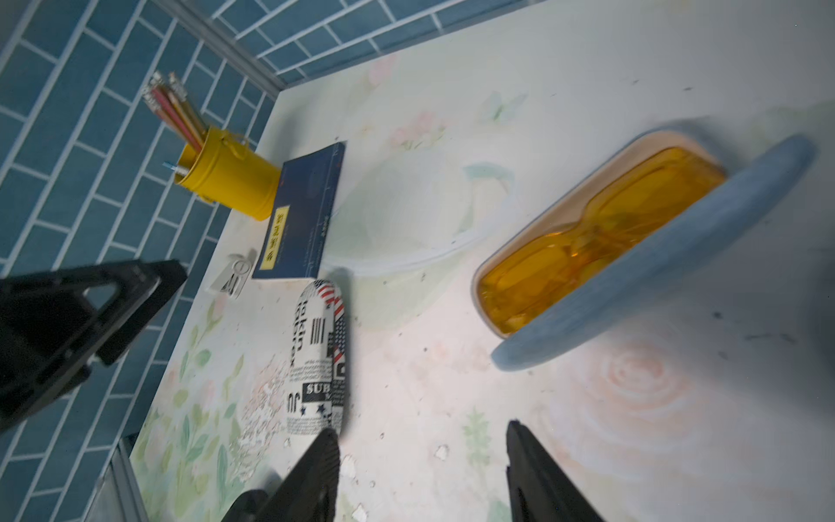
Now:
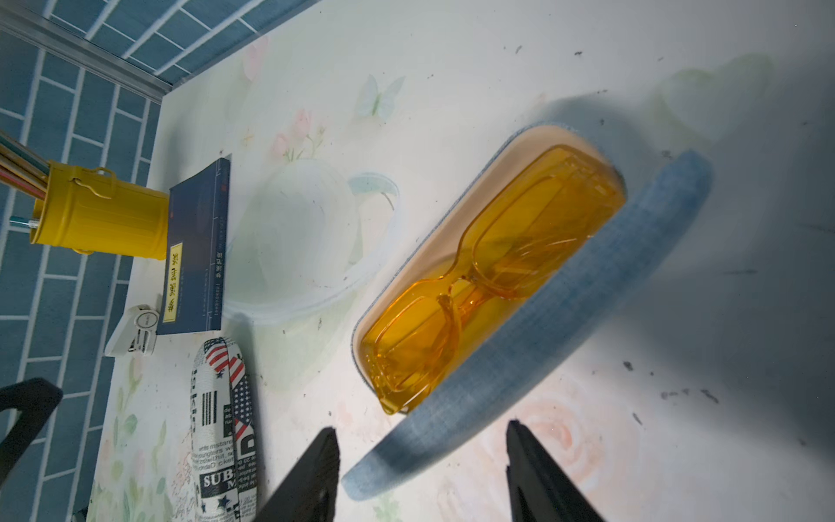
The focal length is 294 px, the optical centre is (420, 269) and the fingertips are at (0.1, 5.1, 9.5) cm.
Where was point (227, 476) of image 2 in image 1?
[326, 389]
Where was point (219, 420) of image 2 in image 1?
[324, 342]
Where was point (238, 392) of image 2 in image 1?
[338, 325]
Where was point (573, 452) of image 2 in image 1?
[663, 380]
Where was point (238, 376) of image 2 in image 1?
[340, 312]
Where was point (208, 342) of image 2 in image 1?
[317, 281]
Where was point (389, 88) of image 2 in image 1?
[512, 101]
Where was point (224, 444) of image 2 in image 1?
[326, 363]
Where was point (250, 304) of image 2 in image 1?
[352, 259]
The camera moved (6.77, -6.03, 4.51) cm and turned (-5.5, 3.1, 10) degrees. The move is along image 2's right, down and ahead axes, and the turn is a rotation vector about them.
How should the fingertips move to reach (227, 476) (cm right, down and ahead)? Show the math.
In image 1: (326, 389)
Lens distortion: small
Corrected for the turn = (326, 389) rotated by (5.5, -3.1, -10) degrees = (332, 374)
Disparity in x = 332 - 227 = 105 px
Pixels from centre = 332 - 420 = -88 px
Depth = (focal length * move right - pixels from centre * move ahead) / disparity = (294 * 6.77 - (-88) * 4.51) / 105 = (1990.38 - (-396.88)) / 105 = 2387.26 / 105 = 22.7 cm
Right of the camera: about -14.9 cm
Down from the camera: about 14.9 cm
Offset = (right, down, depth) - fingertips = (-14.9, 14.9, 22.7) - (0.1, 5.1, 9.5) = (-15.0, 9.8, 13.2) cm
Between the fingers? no
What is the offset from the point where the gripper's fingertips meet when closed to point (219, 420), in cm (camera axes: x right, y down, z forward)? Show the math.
In image 1: (324, 342)
Lens distortion: small
Corrected for the turn = (324, 342) rotated by (5.5, -3.1, -10) degrees = (320, 331)
Disparity in x = 320 - 219 = 101 px
Pixels from centre = 320 - 420 = -100 px
Depth = (focal length * move right - pixels from centre * move ahead) / disparity = (294 * 6.77 - (-100) * 4.51) / 101 = (1990.38 - (-451)) / 101 = 2441.38 / 101 = 24.2 cm
Right of the camera: about -16.6 cm
Down from the camera: about 11.6 cm
Offset = (right, down, depth) - fingertips = (-16.6, 11.6, 24.2) - (0.1, 5.1, 9.5) = (-16.7, 6.5, 14.7) cm
Between the fingers? no
